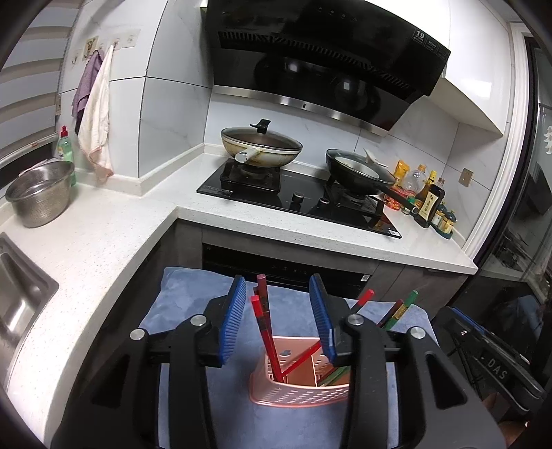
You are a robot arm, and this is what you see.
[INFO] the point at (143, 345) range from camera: 6.0 cm
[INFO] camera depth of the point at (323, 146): 102.5 cm
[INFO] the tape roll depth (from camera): tape roll not found
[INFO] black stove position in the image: (297, 197)
